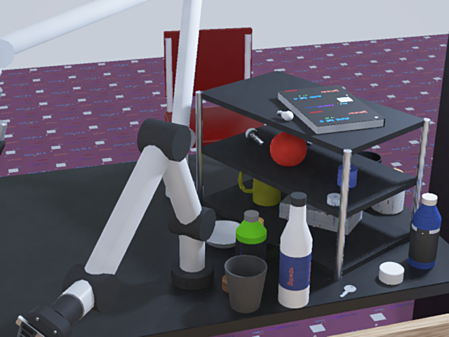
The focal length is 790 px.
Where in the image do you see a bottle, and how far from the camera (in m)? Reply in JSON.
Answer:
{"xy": [424, 234], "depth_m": 1.642}

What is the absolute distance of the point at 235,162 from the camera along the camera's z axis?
1801 mm

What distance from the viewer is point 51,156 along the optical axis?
4.456 metres

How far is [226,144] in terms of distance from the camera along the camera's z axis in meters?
1.893

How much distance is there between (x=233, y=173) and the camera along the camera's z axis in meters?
2.106

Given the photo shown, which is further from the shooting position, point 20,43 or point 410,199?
point 410,199

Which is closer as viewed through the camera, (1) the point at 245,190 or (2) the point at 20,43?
(2) the point at 20,43

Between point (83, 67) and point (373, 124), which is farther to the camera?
point (83, 67)

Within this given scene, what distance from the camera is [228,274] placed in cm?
149.8

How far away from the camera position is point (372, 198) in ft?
5.386

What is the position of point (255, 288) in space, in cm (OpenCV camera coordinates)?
(5.8, 22.7, 149.9)

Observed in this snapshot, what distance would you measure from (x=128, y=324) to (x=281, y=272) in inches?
12.11

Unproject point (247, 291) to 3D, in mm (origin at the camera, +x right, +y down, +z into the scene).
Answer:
(43, 232, 1497)

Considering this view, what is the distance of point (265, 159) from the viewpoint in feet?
5.958

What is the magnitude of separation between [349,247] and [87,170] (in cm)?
76.7

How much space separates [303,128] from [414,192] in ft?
1.030

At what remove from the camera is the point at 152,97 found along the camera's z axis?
5359mm

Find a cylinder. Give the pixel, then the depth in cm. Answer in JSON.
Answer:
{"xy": [391, 273], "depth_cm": 161.3}

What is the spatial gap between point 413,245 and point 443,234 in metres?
0.860
